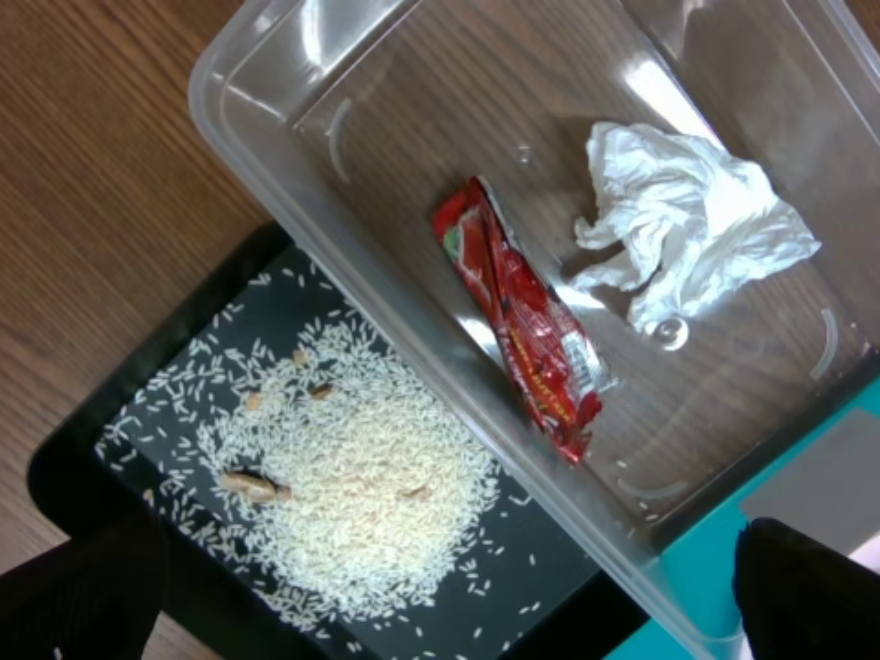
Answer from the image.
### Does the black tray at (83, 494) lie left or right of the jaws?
The answer is left.

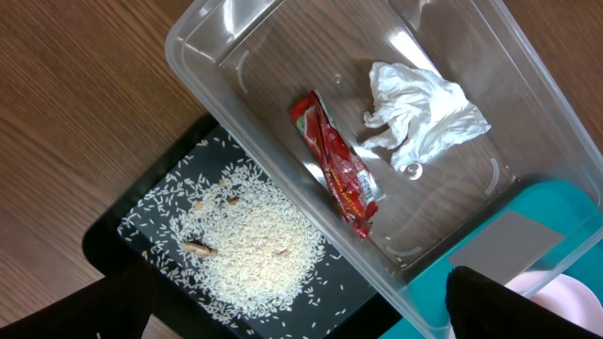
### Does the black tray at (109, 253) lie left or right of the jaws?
The answer is left.

